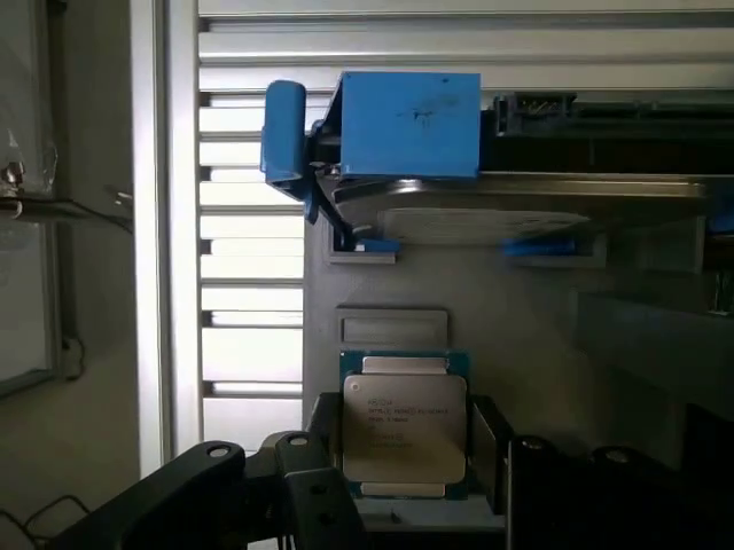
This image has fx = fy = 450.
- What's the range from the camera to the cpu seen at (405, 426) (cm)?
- 13.8 centimetres
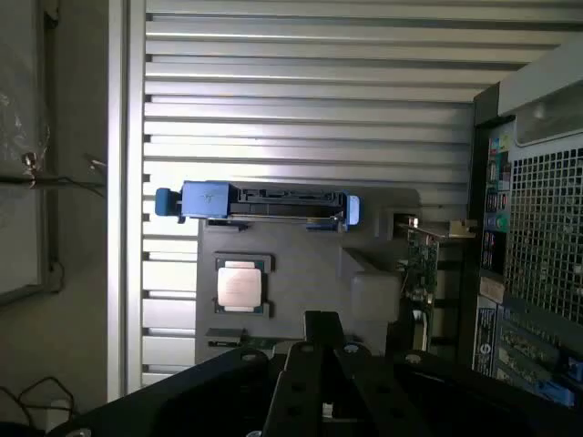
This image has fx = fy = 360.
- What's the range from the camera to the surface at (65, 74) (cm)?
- 115.7 centimetres
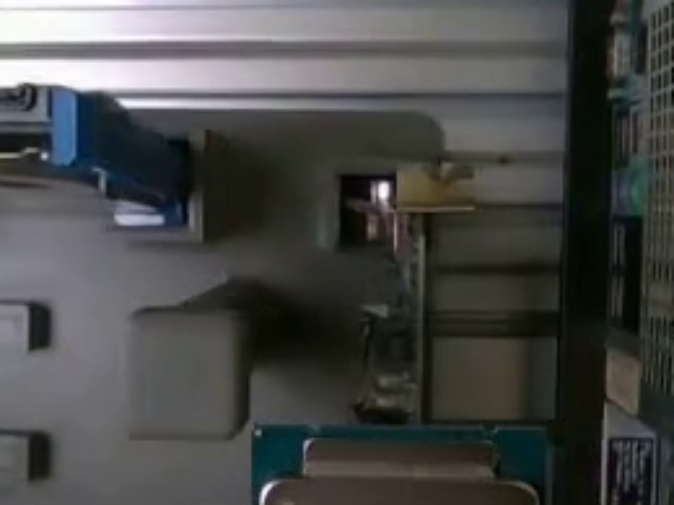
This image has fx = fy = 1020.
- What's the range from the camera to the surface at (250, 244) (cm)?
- 36.6 centimetres
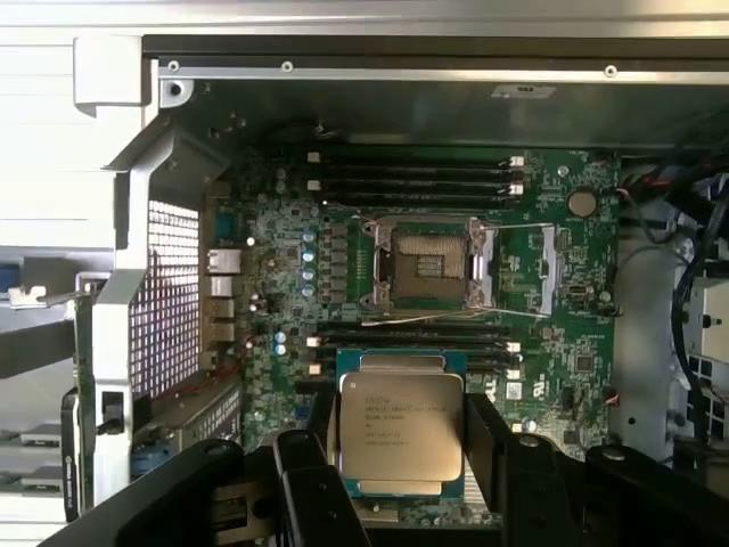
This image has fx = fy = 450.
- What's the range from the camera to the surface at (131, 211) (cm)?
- 21.3 centimetres
